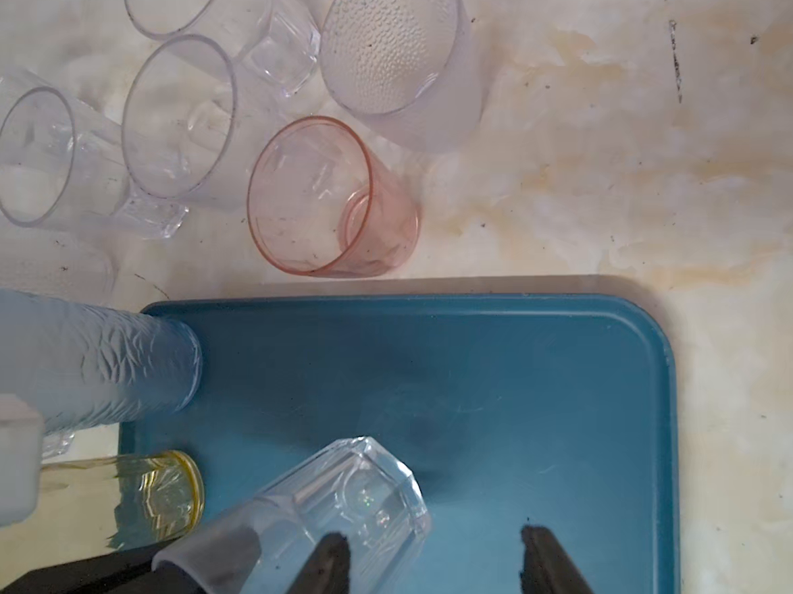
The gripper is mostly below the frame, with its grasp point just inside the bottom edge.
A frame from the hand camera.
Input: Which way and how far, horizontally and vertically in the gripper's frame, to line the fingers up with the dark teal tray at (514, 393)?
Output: The sideways and vertical offset from the gripper's axis to the dark teal tray at (514, 393) is 4.6cm to the right and 6.4cm down.
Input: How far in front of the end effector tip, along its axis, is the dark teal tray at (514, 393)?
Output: Roughly 14.7cm.
